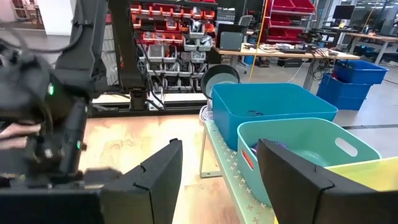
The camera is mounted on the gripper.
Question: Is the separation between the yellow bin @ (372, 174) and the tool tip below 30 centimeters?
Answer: yes

